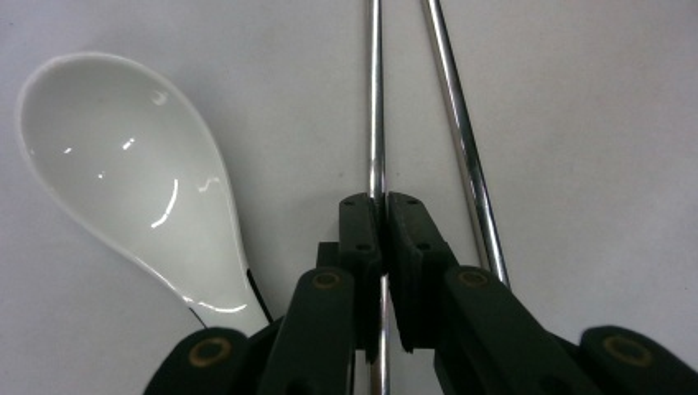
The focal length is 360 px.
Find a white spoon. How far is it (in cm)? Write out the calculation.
Pixel: (122, 153)
Edges: (107, 242), (211, 137)
Size in the image = √((211 - 107)² + (242 - 137)²) = 148 px
Physical size ≈ 4.4 cm
Depth = focal length · physical size / size in the image = 360 · 4.4 / 148 = 10.7 cm
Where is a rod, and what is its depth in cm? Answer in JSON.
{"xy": [458, 119], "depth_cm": 11.4}
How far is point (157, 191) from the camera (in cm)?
10.7
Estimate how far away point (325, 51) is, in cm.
11.1
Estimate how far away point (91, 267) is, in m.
0.105
